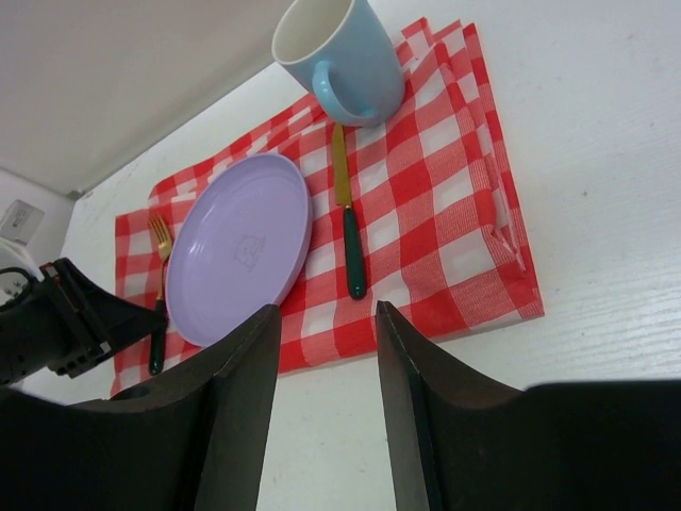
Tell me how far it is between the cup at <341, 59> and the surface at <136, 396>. about 29.1 centimeters
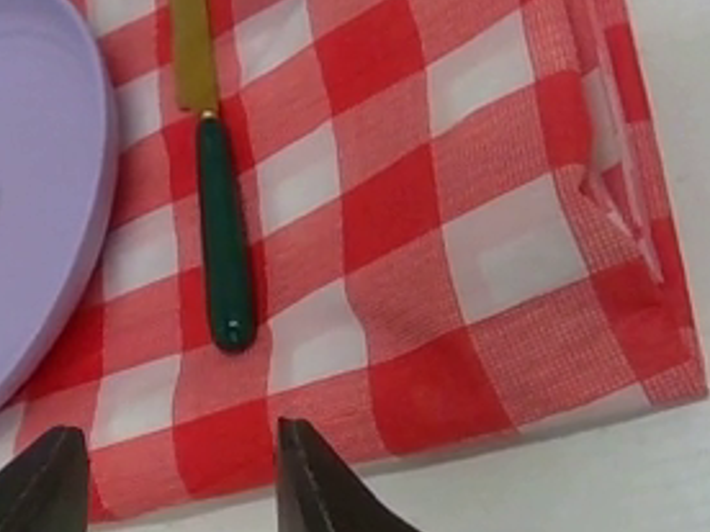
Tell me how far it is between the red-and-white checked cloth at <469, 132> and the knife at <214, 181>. about 8.8 centimeters
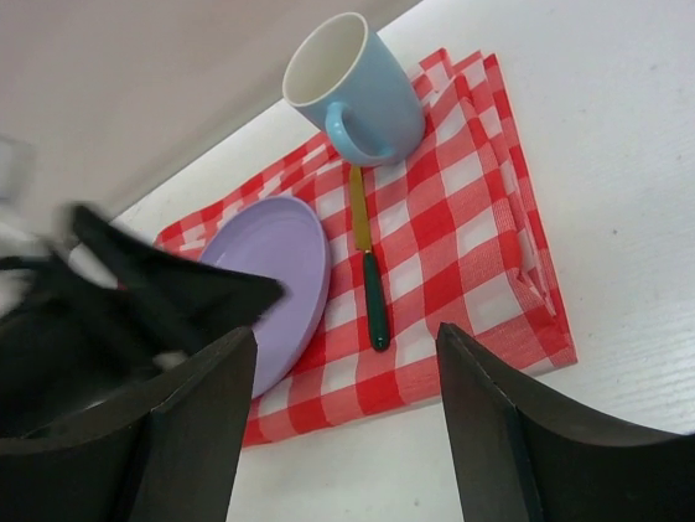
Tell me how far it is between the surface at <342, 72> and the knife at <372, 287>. about 17.6 centimeters
